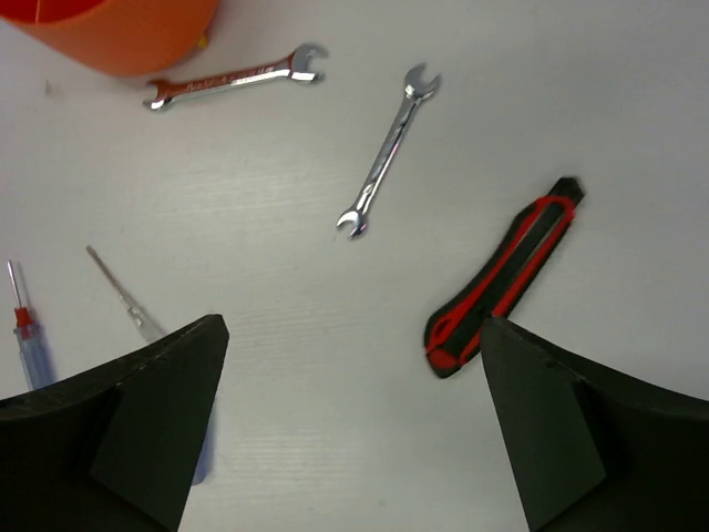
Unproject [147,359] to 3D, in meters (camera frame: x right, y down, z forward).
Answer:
(-0.047, 0.022, 0.100)

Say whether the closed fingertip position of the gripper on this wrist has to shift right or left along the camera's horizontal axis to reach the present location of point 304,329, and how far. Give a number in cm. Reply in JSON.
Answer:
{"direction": "left", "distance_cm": 3.4}

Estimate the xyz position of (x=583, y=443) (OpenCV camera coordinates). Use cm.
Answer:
(4.2, 3.3, 7.9)

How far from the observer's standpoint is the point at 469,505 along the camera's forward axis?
0.995ft

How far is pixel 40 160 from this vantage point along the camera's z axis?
360 mm

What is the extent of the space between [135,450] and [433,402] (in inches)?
9.88

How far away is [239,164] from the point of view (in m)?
0.333

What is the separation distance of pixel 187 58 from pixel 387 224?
20.6cm

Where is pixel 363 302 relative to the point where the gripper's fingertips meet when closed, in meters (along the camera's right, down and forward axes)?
(0.010, 0.006, 0.168)

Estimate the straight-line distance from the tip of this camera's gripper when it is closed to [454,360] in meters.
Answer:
0.164

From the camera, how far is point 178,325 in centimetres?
33.9

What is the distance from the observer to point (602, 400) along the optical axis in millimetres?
75

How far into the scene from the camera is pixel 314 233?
32.3 centimetres

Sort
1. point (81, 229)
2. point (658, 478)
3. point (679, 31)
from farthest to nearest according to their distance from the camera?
point (81, 229)
point (679, 31)
point (658, 478)

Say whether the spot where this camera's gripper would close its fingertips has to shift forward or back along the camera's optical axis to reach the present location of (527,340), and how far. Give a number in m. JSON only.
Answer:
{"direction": "back", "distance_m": 0.037}

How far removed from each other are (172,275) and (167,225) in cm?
3.9

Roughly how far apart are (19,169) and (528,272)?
413 mm

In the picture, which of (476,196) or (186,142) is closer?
(476,196)

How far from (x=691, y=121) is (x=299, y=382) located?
32.2 cm

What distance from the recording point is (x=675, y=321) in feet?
0.934

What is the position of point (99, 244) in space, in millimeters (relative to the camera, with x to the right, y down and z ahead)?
(-204, -16, 351)

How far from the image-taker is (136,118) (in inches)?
13.66

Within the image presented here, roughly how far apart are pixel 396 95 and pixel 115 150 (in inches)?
8.95

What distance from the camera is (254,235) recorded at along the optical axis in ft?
1.084

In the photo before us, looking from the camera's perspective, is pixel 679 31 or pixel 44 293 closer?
pixel 679 31

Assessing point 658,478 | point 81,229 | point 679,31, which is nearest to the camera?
point 658,478
